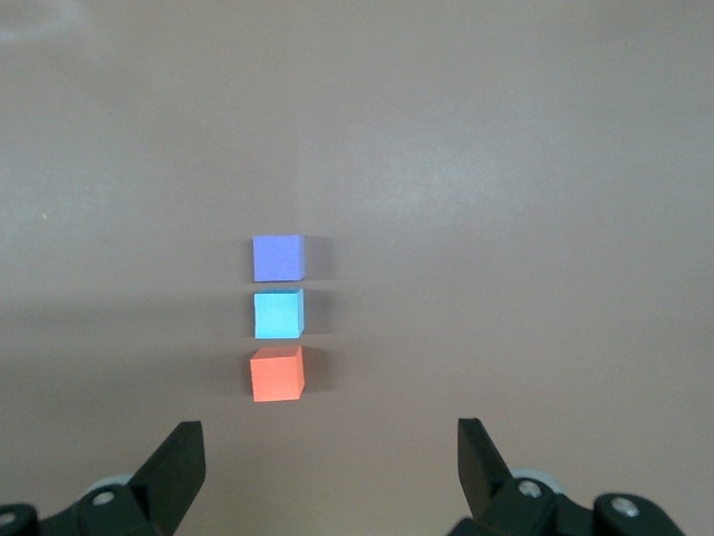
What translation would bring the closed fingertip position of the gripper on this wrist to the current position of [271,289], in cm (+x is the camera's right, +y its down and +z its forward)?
(-11.7, -3.1, 46.4)

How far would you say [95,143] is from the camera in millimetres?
614

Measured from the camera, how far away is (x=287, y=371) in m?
0.587

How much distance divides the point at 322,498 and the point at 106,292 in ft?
1.492

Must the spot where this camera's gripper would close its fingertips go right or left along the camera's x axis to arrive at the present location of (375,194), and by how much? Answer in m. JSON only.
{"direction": "right", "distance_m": 0.033}

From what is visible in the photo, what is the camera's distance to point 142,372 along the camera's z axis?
64.8 centimetres

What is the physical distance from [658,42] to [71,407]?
1.008 metres

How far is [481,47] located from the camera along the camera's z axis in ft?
1.969

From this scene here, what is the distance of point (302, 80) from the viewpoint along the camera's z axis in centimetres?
60.5

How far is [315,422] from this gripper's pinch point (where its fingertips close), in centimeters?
52.5

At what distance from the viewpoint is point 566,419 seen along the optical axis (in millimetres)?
654

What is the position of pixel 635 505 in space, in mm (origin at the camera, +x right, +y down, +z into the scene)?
(61, 52, 94)

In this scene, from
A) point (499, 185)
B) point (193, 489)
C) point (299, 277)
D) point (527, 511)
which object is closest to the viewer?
point (527, 511)

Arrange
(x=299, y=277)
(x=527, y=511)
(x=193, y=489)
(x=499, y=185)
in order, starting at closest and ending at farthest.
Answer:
(x=527, y=511) < (x=193, y=489) < (x=299, y=277) < (x=499, y=185)

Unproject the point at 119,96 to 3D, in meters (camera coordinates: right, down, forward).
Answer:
(-0.341, -0.246, 0.608)

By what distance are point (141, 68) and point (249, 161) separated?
0.199 m

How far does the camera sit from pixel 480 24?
597mm

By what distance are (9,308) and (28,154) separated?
9.02 inches

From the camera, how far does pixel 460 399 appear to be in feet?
2.137

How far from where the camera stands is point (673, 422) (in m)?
0.653

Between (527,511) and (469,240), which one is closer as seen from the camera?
(527,511)

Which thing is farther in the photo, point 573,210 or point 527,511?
point 573,210

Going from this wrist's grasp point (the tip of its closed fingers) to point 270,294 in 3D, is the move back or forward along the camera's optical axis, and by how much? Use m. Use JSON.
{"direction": "forward", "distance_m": 0.425}

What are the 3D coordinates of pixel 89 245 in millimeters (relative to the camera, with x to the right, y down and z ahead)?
(-396, -36, 628)

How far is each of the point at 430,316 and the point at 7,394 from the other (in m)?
0.650

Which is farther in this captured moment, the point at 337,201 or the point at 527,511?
the point at 337,201

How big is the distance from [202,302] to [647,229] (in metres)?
0.661
